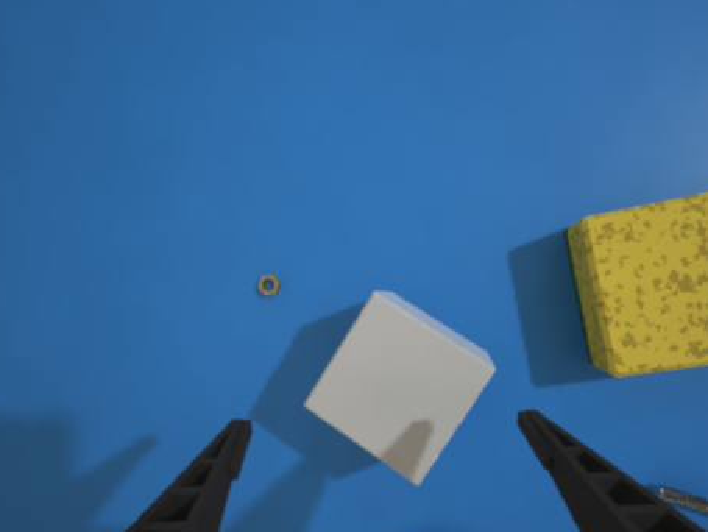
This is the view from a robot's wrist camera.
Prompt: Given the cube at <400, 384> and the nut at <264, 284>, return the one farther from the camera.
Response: the nut

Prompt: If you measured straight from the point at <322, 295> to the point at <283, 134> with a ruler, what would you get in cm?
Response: 8.6 centimetres

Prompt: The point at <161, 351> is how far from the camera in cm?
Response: 26.4 centimetres

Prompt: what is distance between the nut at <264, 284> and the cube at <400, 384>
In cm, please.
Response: 10.0 centimetres

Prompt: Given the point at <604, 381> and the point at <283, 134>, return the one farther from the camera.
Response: the point at <283, 134>

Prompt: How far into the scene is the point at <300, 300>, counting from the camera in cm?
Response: 24.9 centimetres

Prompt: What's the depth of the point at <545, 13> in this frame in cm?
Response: 23.2 centimetres

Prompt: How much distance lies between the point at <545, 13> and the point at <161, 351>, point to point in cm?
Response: 25.7 centimetres

